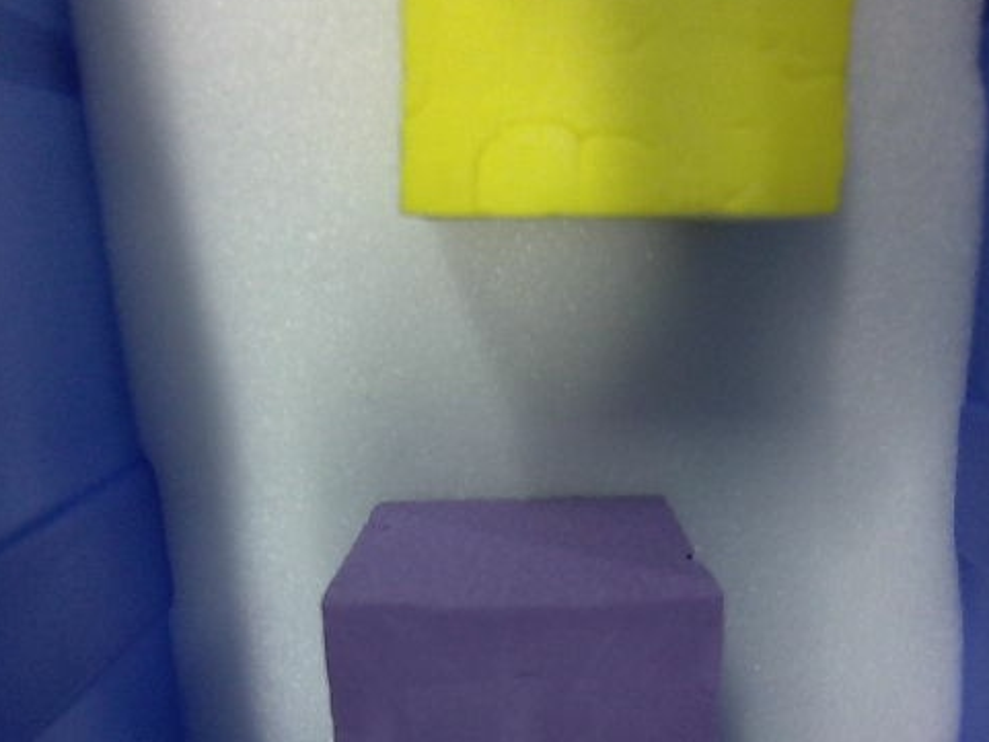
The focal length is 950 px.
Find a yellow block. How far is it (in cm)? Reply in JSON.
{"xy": [626, 99], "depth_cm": 12.6}
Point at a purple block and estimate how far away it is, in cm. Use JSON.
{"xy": [523, 714], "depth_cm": 14.6}
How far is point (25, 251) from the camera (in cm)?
16.3
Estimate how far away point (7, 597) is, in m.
0.149
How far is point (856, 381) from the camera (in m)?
0.192
